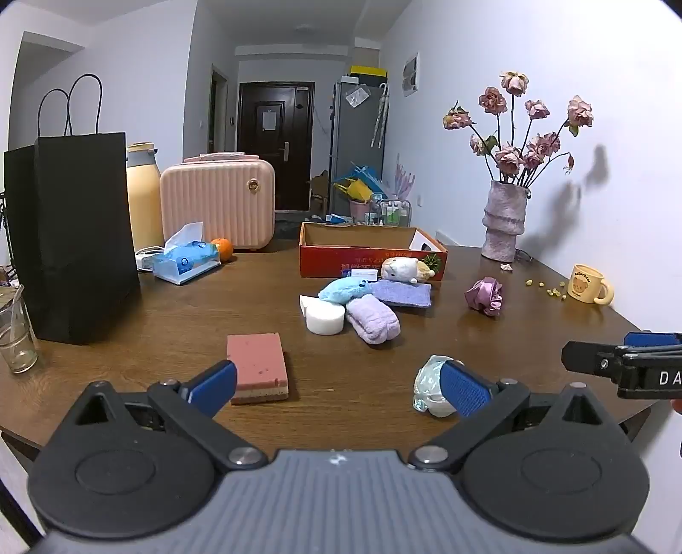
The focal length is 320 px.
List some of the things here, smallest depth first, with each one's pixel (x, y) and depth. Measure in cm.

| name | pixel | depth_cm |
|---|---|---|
| crumpled white plastic bag | [428, 396] | 31.8 |
| red notebook | [258, 360] | 36.5 |
| purple towel | [372, 320] | 44.9 |
| blue tissue pack | [341, 291] | 50.2 |
| purple towel | [389, 292] | 56.6 |
| blue tissue pack | [180, 264] | 59.6 |
| yellow mug | [585, 284] | 63.1 |
| red cardboard box | [326, 251] | 66.0 |
| pink suitcase | [232, 194] | 74.5 |
| white flower vase | [504, 217] | 82.9 |

